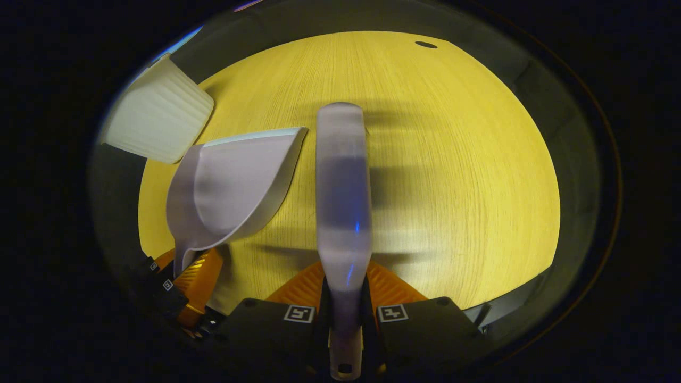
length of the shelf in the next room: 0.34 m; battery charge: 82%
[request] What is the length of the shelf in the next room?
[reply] 0.34 m
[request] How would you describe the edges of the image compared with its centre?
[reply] Much darker, nearly black
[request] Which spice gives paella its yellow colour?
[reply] Saffron
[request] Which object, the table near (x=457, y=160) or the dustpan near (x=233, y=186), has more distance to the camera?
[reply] the dustpan
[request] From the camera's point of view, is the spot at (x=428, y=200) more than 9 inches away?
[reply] no
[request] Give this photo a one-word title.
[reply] Cleanup
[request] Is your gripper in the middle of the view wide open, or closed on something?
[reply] It is closed on the handle of a long, pale object.
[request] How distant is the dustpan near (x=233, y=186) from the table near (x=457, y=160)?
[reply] ~10.0 inches
